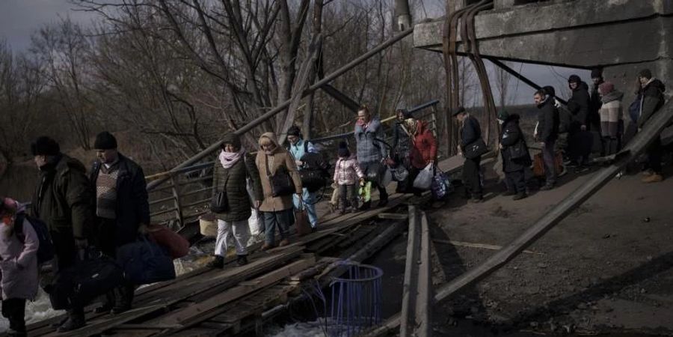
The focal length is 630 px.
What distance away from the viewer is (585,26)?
10.0m

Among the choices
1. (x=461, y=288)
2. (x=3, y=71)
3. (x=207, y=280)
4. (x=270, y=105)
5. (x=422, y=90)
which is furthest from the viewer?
(x=3, y=71)

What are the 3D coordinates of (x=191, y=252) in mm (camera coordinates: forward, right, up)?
(10820, -2471, -1436)

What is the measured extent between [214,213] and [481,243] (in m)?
3.50

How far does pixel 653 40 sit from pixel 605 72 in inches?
34.4

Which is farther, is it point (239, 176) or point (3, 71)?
point (3, 71)

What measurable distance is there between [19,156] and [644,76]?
146 ft

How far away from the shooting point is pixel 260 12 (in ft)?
58.6

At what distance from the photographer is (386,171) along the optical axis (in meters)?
9.90

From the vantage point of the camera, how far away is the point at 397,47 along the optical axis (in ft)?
82.5

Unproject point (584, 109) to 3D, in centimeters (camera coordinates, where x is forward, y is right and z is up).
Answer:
(1046, 409, 97)

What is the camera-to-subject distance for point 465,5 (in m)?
11.7

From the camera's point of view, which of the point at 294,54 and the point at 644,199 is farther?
the point at 294,54

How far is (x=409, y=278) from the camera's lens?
6.22 m

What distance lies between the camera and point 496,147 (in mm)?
12109

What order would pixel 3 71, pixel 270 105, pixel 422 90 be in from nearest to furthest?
pixel 270 105
pixel 422 90
pixel 3 71

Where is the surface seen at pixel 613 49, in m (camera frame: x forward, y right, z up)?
(9.85, 4.31, 1.84)

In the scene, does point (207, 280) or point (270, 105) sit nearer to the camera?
point (207, 280)

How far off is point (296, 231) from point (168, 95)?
10.7 m

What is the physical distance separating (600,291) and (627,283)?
337 mm

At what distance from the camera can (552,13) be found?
10.2 metres

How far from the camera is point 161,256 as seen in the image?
619cm

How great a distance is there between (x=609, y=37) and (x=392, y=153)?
3797 mm
